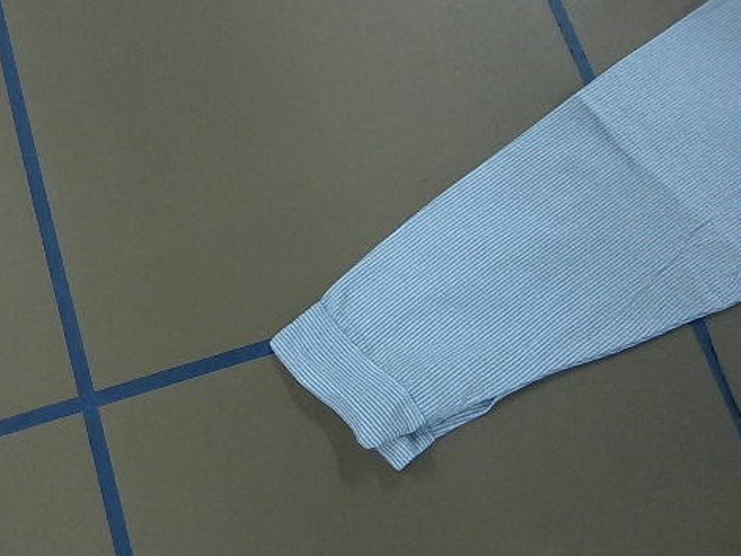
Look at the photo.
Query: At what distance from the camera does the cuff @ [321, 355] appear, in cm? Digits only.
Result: 47.1
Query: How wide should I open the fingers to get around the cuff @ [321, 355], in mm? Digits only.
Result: 38
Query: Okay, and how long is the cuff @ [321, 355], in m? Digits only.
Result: 0.113
